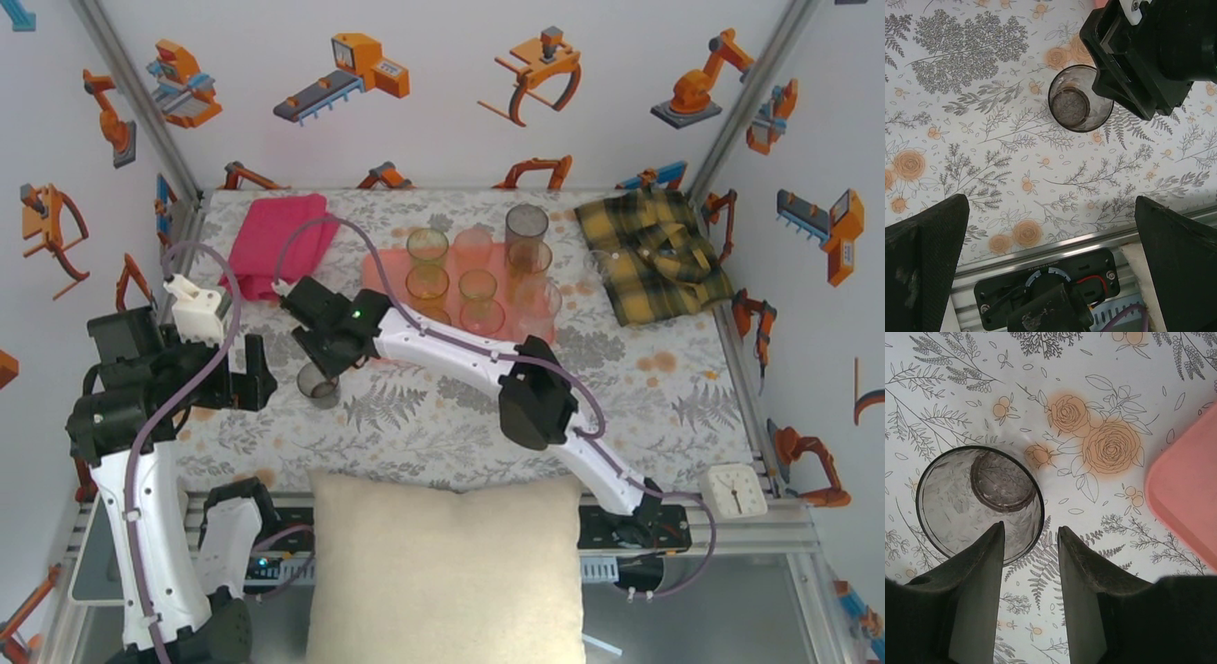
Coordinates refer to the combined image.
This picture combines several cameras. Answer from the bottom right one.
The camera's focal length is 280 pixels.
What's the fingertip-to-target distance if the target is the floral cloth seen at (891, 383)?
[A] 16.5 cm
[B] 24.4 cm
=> A
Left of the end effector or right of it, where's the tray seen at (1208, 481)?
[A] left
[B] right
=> B
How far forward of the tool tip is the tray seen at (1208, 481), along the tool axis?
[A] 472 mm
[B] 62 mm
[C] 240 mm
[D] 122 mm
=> B
